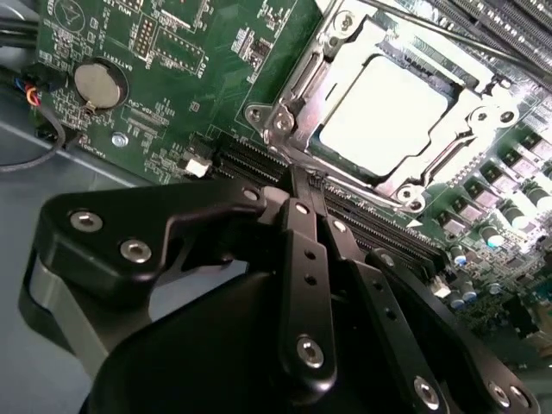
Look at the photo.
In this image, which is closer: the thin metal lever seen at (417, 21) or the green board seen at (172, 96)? The thin metal lever.
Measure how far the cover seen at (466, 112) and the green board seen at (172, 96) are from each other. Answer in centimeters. ~12.7 centimeters.
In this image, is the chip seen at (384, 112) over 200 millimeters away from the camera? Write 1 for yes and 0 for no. 0
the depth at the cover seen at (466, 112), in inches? ~5.6 inches.
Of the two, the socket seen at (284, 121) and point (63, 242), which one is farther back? The socket seen at (284, 121).
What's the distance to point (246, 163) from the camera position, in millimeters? ~166 millimeters.
